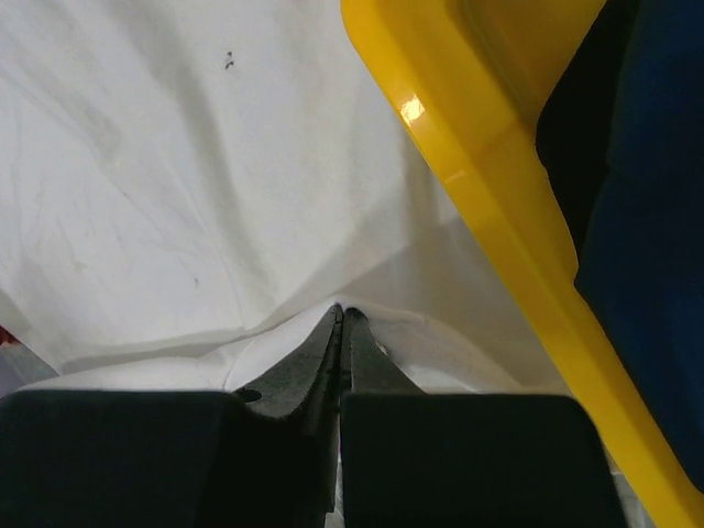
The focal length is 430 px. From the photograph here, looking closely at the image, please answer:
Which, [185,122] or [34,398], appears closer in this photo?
[34,398]

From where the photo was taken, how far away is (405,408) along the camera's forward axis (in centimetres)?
3.3

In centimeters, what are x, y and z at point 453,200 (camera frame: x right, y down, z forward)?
(2.6, -1.7, 12.1)

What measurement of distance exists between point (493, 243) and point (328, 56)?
11.7 centimetres

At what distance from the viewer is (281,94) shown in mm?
207

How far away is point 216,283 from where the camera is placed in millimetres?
307

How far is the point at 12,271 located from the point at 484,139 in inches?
22.85

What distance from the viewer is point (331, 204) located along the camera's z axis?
22.3 centimetres

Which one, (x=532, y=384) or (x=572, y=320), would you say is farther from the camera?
(x=532, y=384)

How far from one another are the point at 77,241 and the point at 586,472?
17.51 inches

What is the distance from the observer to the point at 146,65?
0.241 metres

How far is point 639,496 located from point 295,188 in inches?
7.60

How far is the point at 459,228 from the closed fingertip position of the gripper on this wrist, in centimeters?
7.5

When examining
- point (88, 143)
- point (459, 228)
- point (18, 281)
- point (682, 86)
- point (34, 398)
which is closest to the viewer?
point (34, 398)

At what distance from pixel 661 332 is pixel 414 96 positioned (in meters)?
0.098

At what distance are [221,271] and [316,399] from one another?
9.53 inches

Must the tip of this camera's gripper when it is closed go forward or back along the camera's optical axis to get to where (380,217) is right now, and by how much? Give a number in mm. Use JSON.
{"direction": "forward", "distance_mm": 63}

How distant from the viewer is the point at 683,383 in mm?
127

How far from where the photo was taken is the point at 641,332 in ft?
0.409

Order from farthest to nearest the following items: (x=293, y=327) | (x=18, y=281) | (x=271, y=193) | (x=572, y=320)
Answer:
(x=18, y=281) → (x=293, y=327) → (x=271, y=193) → (x=572, y=320)

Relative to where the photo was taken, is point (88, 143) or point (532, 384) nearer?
point (532, 384)

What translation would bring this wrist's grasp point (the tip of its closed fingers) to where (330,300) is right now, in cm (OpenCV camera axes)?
(-1.2, 0.4, 10.1)

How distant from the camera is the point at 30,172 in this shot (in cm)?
36.6

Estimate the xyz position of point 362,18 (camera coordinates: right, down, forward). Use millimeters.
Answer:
(0, -63, 110)

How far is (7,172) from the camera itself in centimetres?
38.7

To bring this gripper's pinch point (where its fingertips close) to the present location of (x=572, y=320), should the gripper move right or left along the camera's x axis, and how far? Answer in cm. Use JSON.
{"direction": "right", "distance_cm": 6.6}

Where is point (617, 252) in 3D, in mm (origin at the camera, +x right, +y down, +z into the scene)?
(71, -3, 119)
